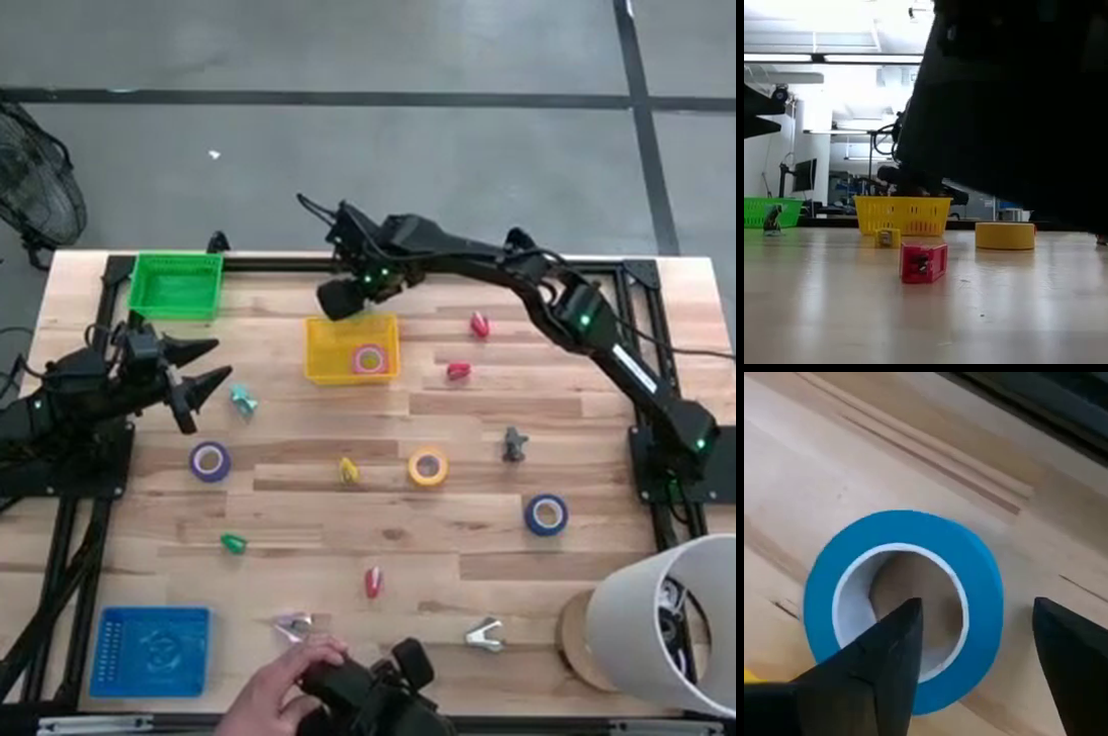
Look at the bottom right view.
| distance camera to the blue tape roll near 985,599 | 96 mm |
